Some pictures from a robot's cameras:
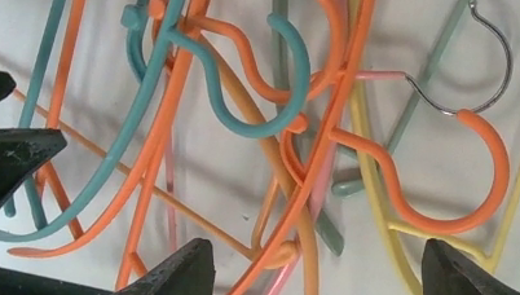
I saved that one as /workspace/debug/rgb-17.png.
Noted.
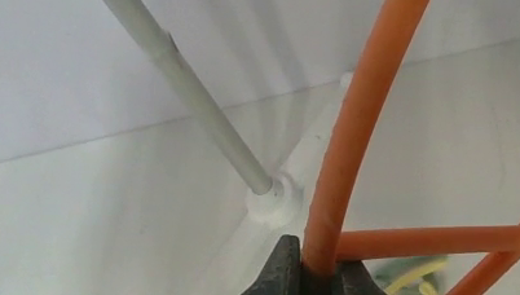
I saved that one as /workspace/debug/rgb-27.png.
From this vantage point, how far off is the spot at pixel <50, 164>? 0.864 m
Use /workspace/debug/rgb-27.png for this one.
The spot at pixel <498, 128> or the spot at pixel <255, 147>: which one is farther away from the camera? the spot at pixel <255, 147>
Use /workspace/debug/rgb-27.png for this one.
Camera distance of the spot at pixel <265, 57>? 0.685 m
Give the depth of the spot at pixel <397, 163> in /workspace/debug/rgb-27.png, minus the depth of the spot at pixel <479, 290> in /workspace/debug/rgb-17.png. 0.489 m
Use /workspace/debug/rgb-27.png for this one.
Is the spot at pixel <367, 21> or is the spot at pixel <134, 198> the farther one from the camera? the spot at pixel <134, 198>
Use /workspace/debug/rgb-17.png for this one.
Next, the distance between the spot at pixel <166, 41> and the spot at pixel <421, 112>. 0.138 m
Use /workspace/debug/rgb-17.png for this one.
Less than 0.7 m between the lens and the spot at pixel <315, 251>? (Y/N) Y
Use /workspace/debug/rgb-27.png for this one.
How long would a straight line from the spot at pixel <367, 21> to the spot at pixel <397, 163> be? 0.164 m
